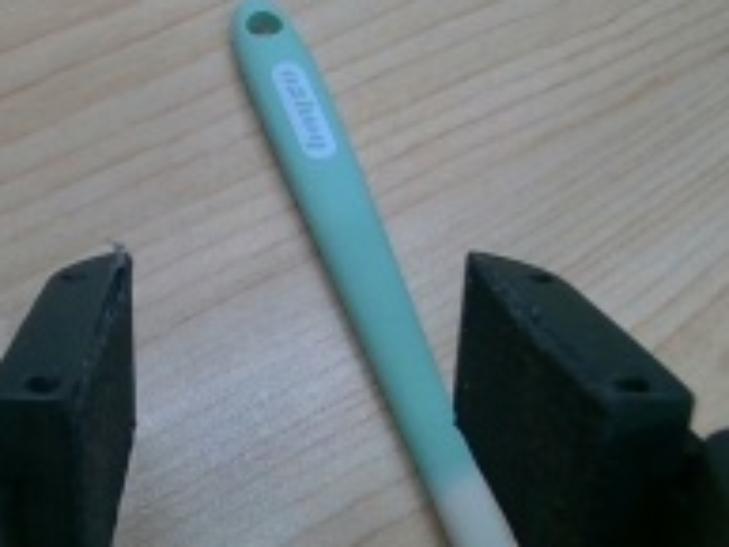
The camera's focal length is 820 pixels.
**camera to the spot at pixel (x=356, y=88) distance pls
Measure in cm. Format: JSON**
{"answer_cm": 18.0}

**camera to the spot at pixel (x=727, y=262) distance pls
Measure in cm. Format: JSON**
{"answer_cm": 17.8}

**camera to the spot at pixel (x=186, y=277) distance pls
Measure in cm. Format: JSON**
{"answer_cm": 15.2}

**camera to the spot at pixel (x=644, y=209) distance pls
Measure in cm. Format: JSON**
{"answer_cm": 18.0}

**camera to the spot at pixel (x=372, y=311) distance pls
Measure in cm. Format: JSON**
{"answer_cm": 15.2}

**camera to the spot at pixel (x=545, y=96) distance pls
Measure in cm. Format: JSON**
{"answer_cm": 18.9}

